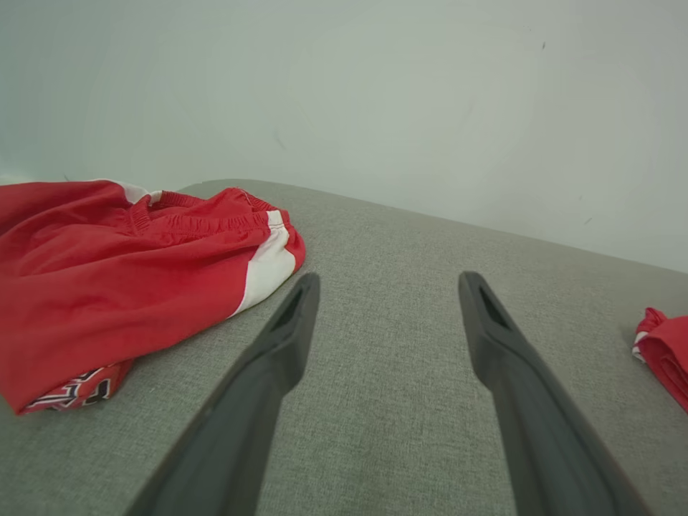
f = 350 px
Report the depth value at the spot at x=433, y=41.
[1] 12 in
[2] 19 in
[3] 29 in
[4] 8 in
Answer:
[2] 19 in
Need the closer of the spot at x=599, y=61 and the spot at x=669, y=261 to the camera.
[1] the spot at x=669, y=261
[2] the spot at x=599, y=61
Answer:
[2] the spot at x=599, y=61
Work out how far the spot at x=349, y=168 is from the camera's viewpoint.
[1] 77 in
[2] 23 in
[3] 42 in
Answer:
[2] 23 in
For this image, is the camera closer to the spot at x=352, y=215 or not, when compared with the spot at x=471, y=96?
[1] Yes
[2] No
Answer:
[1] Yes
